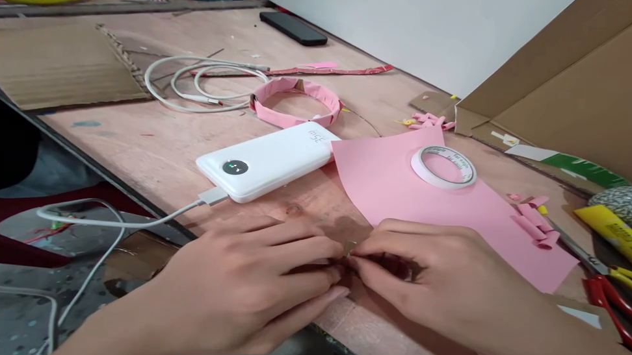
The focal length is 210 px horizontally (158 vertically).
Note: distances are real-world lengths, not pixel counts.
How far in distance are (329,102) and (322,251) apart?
0.291 meters

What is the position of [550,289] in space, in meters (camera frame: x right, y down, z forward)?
(0.254, 0.160, 0.195)

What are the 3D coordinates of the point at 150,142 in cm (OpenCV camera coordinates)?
(-17.0, -4.6, 22.6)

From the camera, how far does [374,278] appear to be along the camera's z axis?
0.137 meters

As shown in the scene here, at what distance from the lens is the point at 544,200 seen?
28.7 centimetres

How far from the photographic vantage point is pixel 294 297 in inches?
4.13

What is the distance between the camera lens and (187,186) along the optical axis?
0.198 meters

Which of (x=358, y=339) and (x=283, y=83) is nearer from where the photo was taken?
(x=358, y=339)

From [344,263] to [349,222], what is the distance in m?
0.053

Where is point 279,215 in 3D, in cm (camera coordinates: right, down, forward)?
(-3.4, 4.9, 19.4)

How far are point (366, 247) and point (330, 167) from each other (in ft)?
0.436

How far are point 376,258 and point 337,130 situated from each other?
0.743 feet

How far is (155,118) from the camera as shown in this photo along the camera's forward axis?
25.0 centimetres

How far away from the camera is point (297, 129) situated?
241 millimetres

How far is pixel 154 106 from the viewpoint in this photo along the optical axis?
262 mm

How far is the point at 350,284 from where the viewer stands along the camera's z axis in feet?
0.518

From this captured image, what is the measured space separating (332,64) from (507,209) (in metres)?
0.446

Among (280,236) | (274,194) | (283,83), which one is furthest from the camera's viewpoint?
(283,83)

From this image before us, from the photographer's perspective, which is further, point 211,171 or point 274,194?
point 274,194

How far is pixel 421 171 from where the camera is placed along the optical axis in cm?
27.1

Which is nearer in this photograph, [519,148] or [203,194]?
[203,194]

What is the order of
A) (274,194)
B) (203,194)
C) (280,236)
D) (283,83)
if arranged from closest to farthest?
(280,236)
(203,194)
(274,194)
(283,83)

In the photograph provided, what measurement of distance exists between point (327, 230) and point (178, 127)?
22.5cm
